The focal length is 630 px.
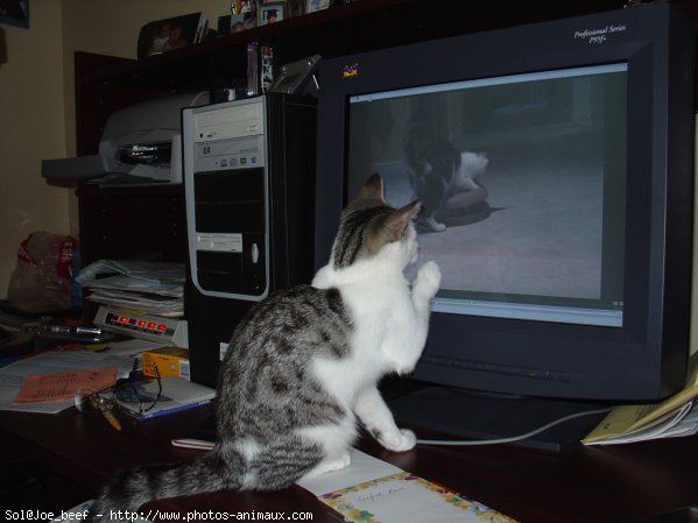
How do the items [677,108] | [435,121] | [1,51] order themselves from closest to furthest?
[677,108], [435,121], [1,51]

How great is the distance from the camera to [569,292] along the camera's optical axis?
0.86 metres

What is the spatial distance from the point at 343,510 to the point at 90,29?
2210 millimetres

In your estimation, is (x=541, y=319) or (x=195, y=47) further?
(x=195, y=47)

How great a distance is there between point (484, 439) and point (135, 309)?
3.15 ft

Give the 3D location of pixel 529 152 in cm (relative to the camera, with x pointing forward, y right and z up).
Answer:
(87, 25, 15)

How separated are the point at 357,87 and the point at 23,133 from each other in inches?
72.0

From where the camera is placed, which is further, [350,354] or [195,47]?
[195,47]

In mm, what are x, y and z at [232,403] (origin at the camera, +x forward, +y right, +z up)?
(856, -159, -194)

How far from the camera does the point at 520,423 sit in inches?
37.6

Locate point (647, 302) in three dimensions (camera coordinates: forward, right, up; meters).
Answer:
(0.80, 0.38, -0.05)

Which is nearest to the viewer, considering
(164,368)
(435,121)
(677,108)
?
(677,108)

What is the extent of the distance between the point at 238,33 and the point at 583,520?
1106 millimetres

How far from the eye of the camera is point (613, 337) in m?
0.83

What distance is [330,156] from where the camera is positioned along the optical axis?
41.3 inches

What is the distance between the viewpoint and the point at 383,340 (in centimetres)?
89

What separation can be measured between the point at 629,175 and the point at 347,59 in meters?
0.49

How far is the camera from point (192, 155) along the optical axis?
46.3 inches

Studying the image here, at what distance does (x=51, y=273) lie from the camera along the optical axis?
2224 millimetres

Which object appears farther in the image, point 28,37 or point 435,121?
point 28,37

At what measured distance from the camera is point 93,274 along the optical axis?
161 centimetres

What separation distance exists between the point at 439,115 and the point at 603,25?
25 centimetres

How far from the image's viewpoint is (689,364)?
99 centimetres
